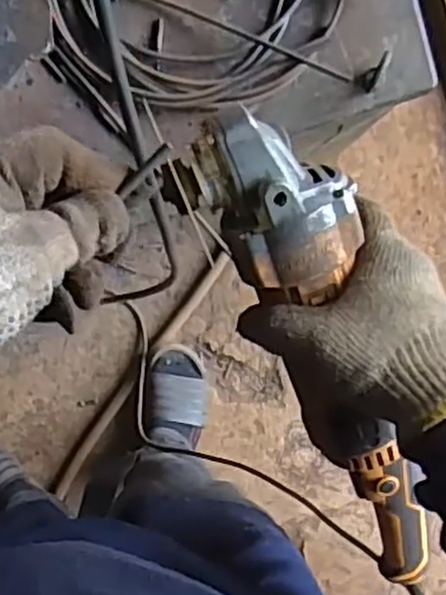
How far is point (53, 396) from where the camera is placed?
1.212 m

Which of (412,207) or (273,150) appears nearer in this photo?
(273,150)

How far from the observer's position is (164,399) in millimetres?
1161

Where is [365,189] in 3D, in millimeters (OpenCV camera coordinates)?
(246, -184, 1281)

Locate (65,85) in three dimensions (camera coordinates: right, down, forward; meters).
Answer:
(-0.151, -0.200, 0.705)

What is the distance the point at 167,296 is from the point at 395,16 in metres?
0.612

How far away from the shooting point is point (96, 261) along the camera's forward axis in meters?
0.342

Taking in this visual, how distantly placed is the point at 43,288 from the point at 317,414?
0.712 feet

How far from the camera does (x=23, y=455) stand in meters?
1.192

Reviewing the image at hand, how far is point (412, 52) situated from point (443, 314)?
1.329ft

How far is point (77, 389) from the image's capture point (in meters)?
1.217

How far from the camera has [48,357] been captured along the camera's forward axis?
1.215 m

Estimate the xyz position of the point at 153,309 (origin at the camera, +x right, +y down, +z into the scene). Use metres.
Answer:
(-0.118, 0.022, 1.213)

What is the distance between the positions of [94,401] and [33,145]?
0.944m

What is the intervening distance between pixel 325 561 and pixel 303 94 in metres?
0.844

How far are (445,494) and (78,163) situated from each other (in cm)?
24.9

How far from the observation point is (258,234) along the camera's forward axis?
38.6 cm

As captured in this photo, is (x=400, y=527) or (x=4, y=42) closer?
(x=4, y=42)

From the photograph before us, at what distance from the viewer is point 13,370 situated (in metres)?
1.203

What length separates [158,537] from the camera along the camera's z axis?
0.409m

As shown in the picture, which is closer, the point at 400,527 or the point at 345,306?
the point at 345,306

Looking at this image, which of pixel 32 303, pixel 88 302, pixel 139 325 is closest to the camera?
pixel 32 303

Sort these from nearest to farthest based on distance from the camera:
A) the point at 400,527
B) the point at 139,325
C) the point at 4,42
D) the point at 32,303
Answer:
1. the point at 32,303
2. the point at 4,42
3. the point at 400,527
4. the point at 139,325
